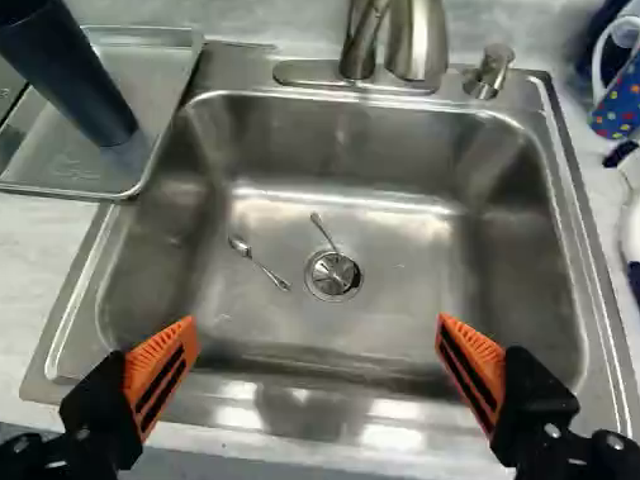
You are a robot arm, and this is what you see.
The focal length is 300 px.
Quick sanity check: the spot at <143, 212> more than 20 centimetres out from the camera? yes
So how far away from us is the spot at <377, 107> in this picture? 47.1 centimetres
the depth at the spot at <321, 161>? 57.4 centimetres
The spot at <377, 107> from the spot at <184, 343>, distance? 43.3 centimetres
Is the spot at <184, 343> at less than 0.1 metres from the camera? no
